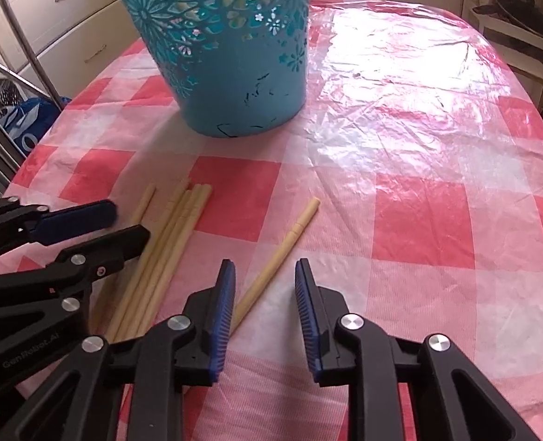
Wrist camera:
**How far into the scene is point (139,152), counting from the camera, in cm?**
It's 19.6 centimeters away.

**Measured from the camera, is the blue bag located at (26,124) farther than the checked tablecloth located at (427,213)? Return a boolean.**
true

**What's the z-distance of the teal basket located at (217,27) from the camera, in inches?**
Maybe 4.6 inches.

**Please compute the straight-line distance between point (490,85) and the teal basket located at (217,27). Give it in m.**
Roughly 0.242 meters.

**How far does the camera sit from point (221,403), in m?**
Somewhere near 0.102 meters.

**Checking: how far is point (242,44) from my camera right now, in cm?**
Maybe 12.9 centimeters.

